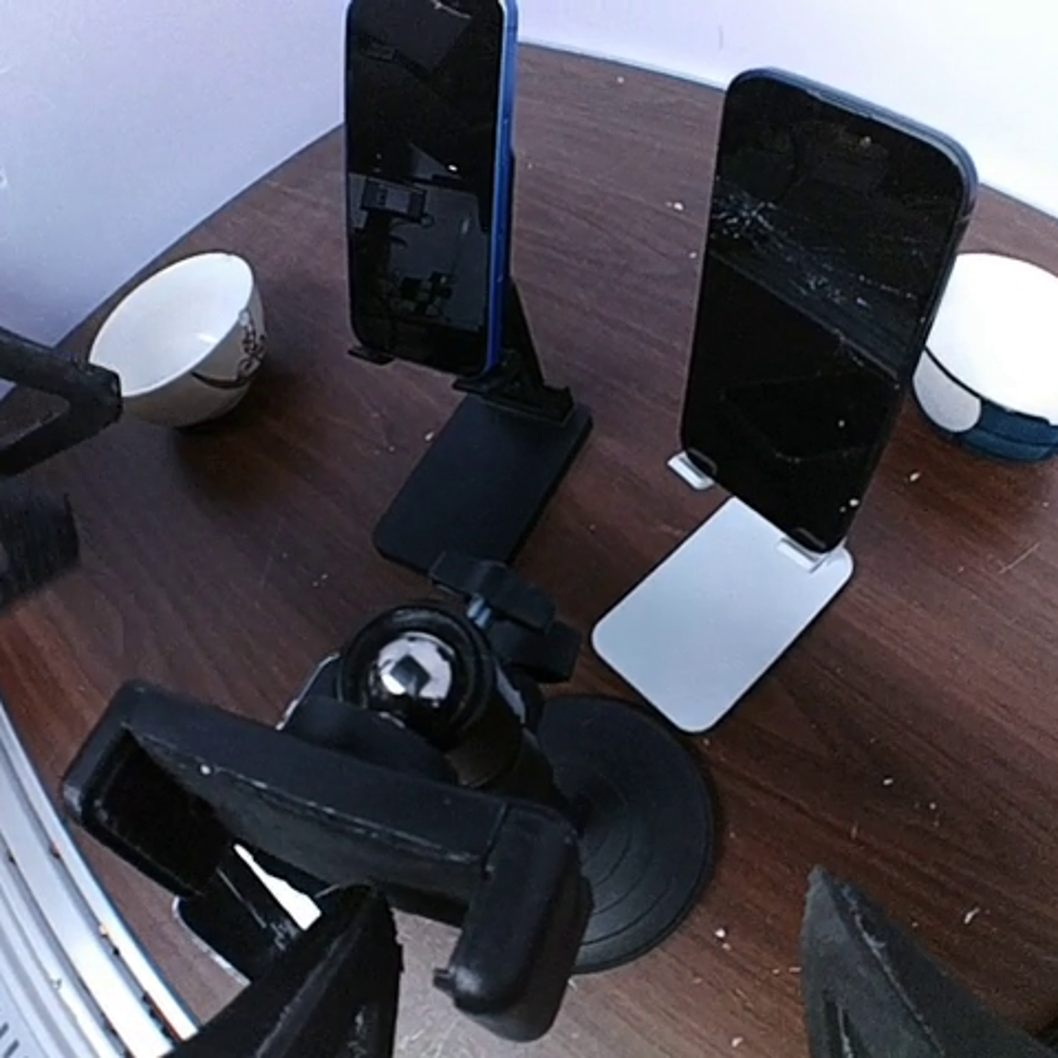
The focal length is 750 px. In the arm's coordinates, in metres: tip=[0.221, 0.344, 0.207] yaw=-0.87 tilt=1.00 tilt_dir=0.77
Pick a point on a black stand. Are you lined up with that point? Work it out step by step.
Black stand: pixel (474, 497)
Where the gripper would land, going straight down: (597, 924)
Gap right in the image ≈ -0.078 m
Gap up in the image ≈ 0.204 m
Image right, in the arm's axes = (cos(yaw), sin(yaw)) = (cos(-0.87), sin(-0.87)) = (0.645, -0.764)
Image up, in the arm's axes = (-sin(yaw), cos(yaw)) = (0.764, 0.645)
Move = gap right · image right + gap up · image up = -0.078 · (0.645, -0.764) + 0.204 · (0.764, 0.645) = (0.106, 0.191) m
Goal = tip + move = (0.221, 0.344) + (0.106, 0.191) = (0.327, 0.535) m
Length of the move = √(0.106² + 0.191²) = 0.218 m
Lined up (within 0.02 m)? 0.218 ≥ 0.02, so no
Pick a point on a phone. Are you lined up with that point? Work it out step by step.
Phone: pixel (843, 199)
Where the gripper would land, going straight down: (597, 924)
Gap right in the image ≈ 0.064 m
Gap up in the image ≈ 0.152 m
Image right, in the arm's axes = (cos(yaw), sin(yaw)) = (cos(-0.87), sin(-0.87)) = (0.645, -0.764)
Image up, in the arm's axes = (-sin(yaw), cos(yaw)) = (0.764, 0.645)
Move = gap right · image right + gap up · image up = 0.064 · (0.645, -0.764) + 0.152 · (0.764, 0.645) = (0.157, 0.049) m
Goal = tip + move = (0.221, 0.344) + (0.157, 0.049) = (0.378, 0.393) m
Length of the move = √(0.157² + 0.049²) = 0.164 m
Lined up (within 0.02 m)? 0.164 ≥ 0.02, so no
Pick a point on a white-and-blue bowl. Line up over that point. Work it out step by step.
White-and-blue bowl: pixel (1019, 369)
Where the gripper would land, going straight down: (597, 924)
Gap right in the image ≈ 0.213 m
Gap up in the image ≈ 0.254 m
Image right, in the arm's axes = (cos(yaw), sin(yaw)) = (cos(-0.87), sin(-0.87)) = (0.645, -0.764)
Image up, in the arm's axes = (-sin(yaw), cos(yaw)) = (0.764, 0.645)
Move = gap right · image right + gap up · image up = 0.213 · (0.645, -0.764) + 0.254 · (0.764, 0.645) = (0.331, 0.001) m
Goal = tip + move = (0.221, 0.344) + (0.331, 0.001) = (0.552, 0.345) m
Length of the move = √(0.331² + 0.001²) = 0.331 m
Lined up to begin with (within 0.02 m)? 0.331 ≥ 0.02, so no
